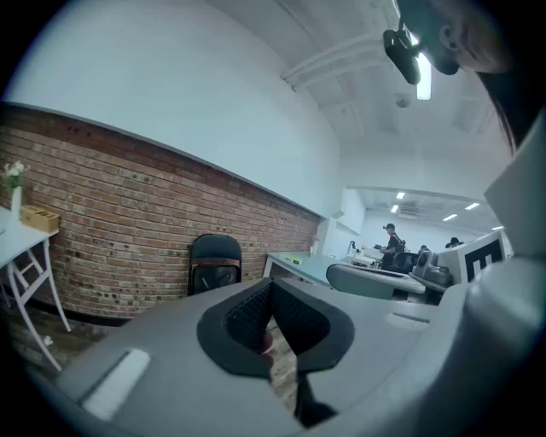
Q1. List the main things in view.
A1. Gripper, grey surface, brick wall, dark chair, white table, flowers, desk, ceiling lights, people

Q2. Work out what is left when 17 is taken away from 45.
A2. Taking 17 away from 45 leaves 28.

Q3. What's the distance between the chair at column 213, row 262 and the surface at column 342, row 220? A rough figure will do.
A3. 3.2 metres

Q4. What distance separates the chair at column 213, row 262 from the camera? A rough figure will do.
A4. 1.0 metres

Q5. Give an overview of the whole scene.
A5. A wide, fisheye view shows a bright room with a brick and white wall, and a dark gripper over a pale grey surface in the foreground. A dark chair stands near the wall, with a white table on the left and a desk further back. People are visible in the background on the right, and part of a person's head shows at the top right.

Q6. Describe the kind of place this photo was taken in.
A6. It is an indoor room like an office or workshop, with a brick lower wall and white paint above.

Q7. Find the distance between the surface at column 342, row 220 and the camera. A rough figure will do.
A7. 3.1 metres

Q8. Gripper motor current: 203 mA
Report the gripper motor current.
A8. 203 mA

